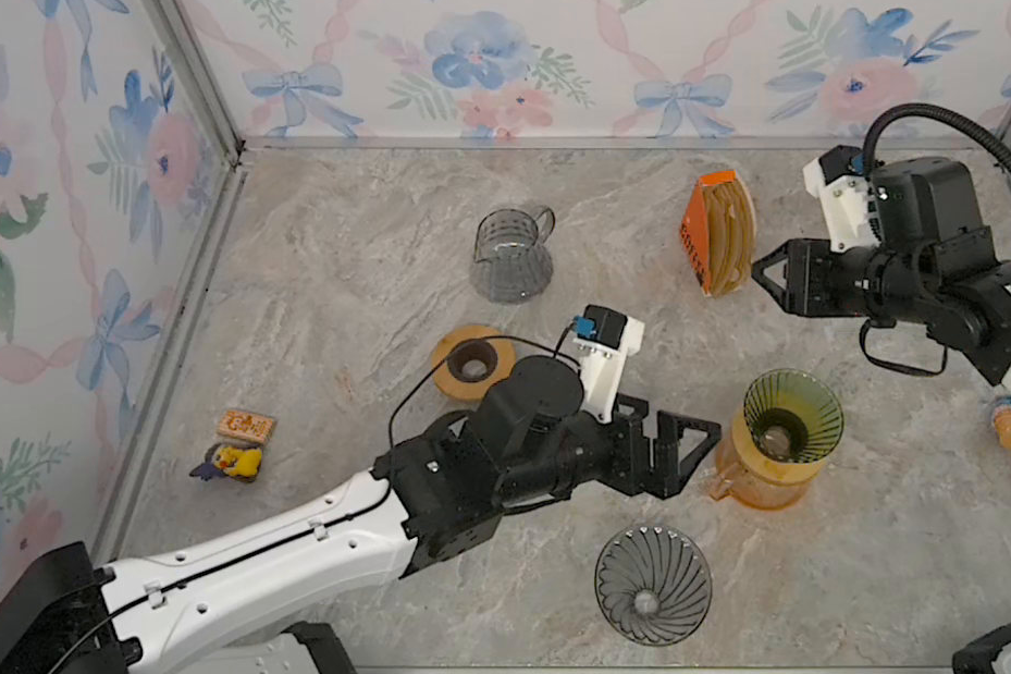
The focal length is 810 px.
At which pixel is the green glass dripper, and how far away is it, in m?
(791, 416), 0.849 m
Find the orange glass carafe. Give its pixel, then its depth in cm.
(743, 473), 84.0 cm
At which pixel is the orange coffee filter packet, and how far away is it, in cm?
(719, 229), 105.1 cm
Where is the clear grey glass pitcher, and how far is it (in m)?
(513, 259), 1.007 m
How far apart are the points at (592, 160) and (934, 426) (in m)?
0.588
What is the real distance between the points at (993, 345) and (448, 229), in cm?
76.2
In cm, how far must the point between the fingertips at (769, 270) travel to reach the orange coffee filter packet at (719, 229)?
26.4
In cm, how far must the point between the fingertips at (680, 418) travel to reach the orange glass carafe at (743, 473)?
14.8
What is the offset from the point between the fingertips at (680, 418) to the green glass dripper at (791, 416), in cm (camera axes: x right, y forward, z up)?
13.0, 10.6, -2.3
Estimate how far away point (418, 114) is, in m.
1.248
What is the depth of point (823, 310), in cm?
69.0
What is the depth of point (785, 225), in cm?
115.5
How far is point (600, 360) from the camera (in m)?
0.684
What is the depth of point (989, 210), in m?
1.177
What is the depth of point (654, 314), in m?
1.054
